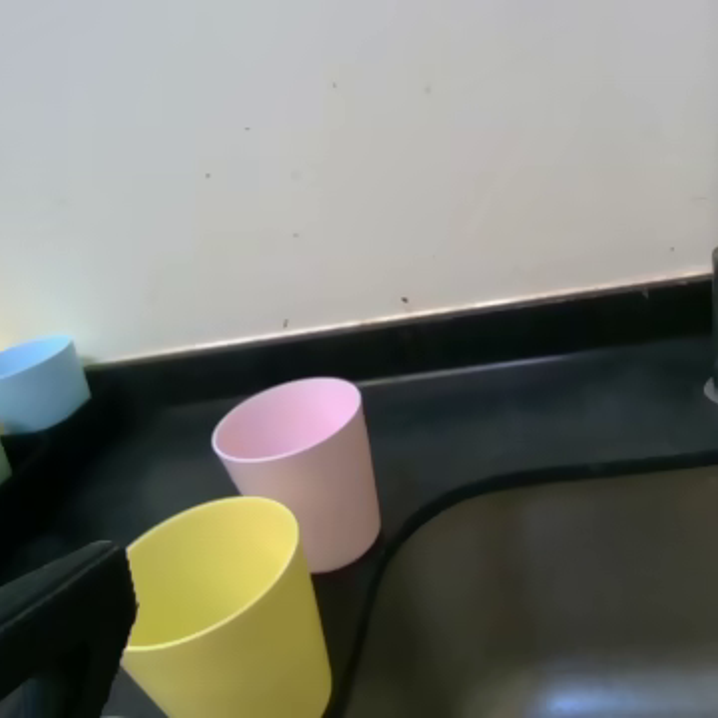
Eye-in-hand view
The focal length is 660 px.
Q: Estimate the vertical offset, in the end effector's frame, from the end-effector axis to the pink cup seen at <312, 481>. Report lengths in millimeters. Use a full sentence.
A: For the arm to point straight at the pink cup seen at <312, 481>, its up/down shift in the gripper frame is 120 mm down.
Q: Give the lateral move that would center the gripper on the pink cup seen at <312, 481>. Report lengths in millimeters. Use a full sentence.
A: To be in line with the pink cup seen at <312, 481>, the fingertips should slide 68 mm to the left.
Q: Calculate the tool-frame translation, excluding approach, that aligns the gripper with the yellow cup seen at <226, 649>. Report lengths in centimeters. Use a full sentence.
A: To center the yellow cup seen at <226, 649> on the tool axis, the gripper moves 7.6 cm to the left and 11.1 cm down.
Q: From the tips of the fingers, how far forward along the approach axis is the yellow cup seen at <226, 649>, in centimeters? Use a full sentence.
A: Measured along the approach axis, the fingertips are short of the yellow cup seen at <226, 649> by 7.6 cm.
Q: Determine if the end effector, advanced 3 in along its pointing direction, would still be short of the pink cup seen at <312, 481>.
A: yes
